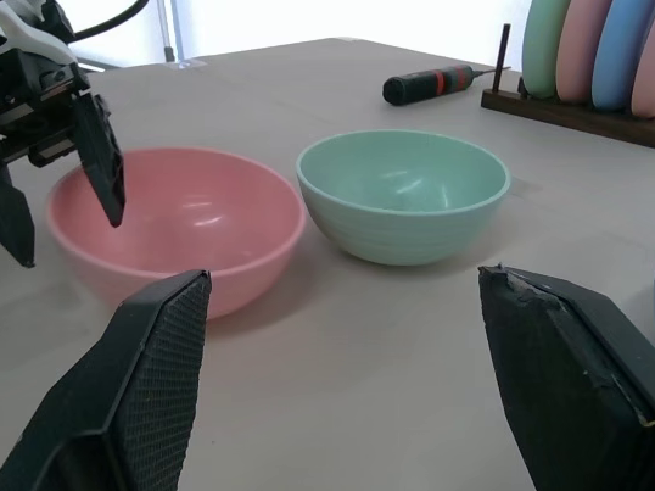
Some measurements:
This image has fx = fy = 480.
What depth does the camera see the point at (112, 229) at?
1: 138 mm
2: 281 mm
2

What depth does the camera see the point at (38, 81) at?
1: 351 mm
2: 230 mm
2

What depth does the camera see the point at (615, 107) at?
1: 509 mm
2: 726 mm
1

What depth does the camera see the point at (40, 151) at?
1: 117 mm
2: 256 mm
2

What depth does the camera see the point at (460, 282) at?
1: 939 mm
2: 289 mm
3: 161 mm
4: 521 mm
2

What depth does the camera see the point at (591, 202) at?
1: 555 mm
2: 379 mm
2

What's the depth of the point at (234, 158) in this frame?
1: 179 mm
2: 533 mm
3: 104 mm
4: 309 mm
4

